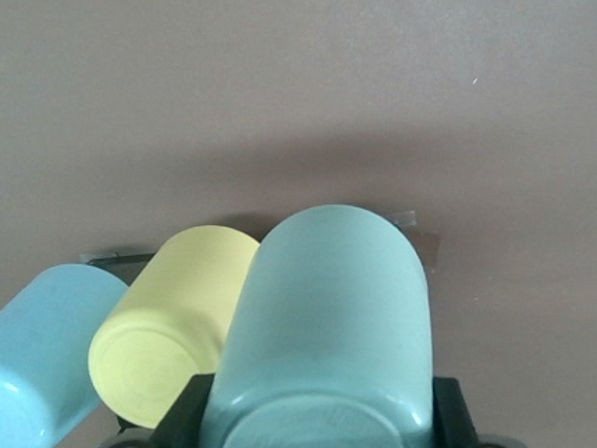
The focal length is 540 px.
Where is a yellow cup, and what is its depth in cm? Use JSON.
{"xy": [163, 336], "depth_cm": 21.8}
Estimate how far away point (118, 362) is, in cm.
22.2
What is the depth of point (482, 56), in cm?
33.7
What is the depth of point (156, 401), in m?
0.226
